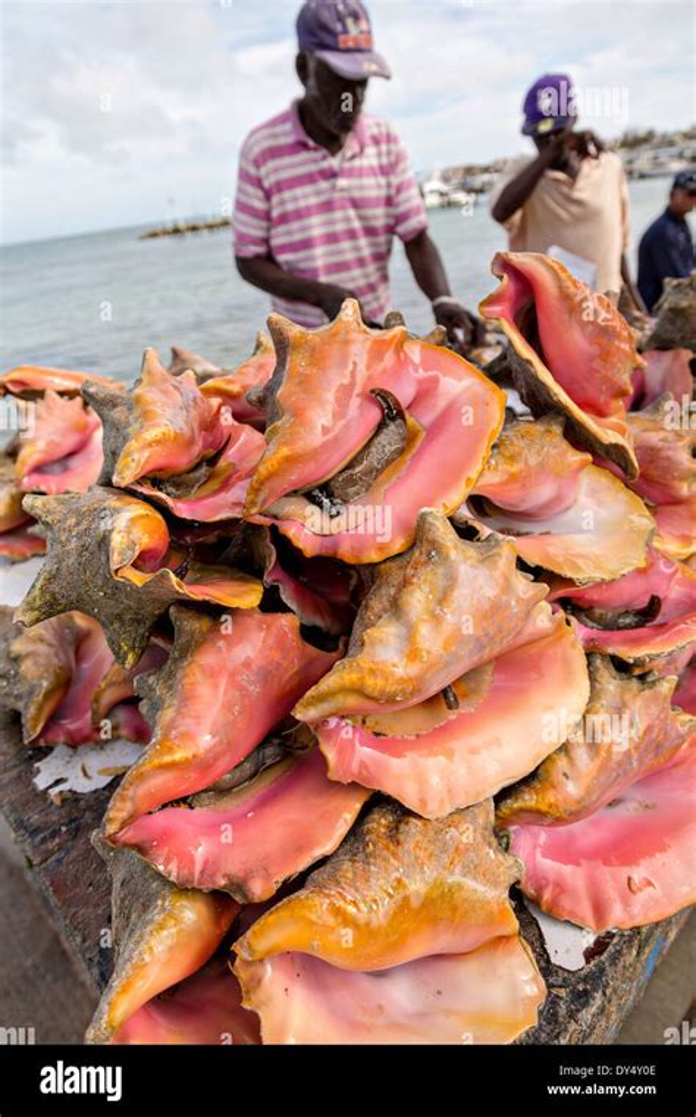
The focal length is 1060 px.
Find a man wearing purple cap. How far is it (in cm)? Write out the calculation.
Location: (567, 194)
Edges: (532, 85), (599, 288)
Apparent size = sqrt((599 - 532)^2 + (288 - 85)^2) = 214 px
Real size: about 66.2 cm
Depth = focal length * real size / apparent size = 1060 * 66.2 / 214 = 327.9 cm
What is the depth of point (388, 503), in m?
1.380
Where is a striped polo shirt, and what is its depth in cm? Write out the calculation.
Location: (326, 207)
Edges: (250, 134), (388, 272)
Apparent size = sqrt((388 - 250)^2 + (272 - 134)^2) = 195 px
Real size: about 51.4 cm
Depth = focal length * real size / apparent size = 1060 * 51.4 / 195 = 279.4 cm
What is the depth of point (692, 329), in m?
1.802
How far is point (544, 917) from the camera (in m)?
1.424
